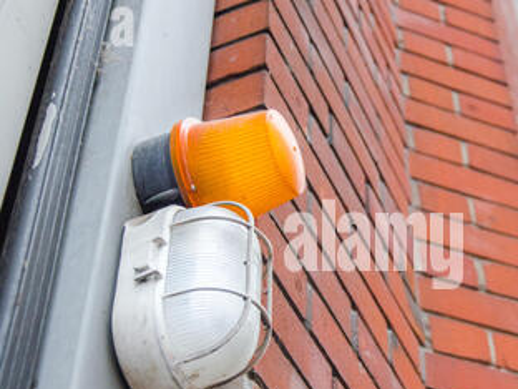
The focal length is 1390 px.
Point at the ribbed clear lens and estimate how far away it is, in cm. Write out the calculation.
Location: (205, 281)
Edges: (193, 354), (215, 208)
Apparent size = sqrt((215 - 193)^2 + (354 - 208)^2) = 148 px
Physical size ≈ 12.6 cm
Depth = focal length * physical size / apparent size = 1390 * 12.6 / 148 = 118.3 cm
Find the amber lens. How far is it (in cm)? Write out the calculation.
Location: (238, 162)
Edges: (171, 155), (302, 167)
Apparent size = sqrt((302 - 171)^2 + (167 - 155)^2) = 132 px
Physical size ≈ 12.2 cm
Depth = focal length * physical size / apparent size = 1390 * 12.2 / 132 = 128.5 cm
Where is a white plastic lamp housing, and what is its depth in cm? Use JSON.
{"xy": [190, 303], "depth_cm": 117.2}
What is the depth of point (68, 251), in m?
1.225
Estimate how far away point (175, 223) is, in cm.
123.1
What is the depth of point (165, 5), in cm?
148.4
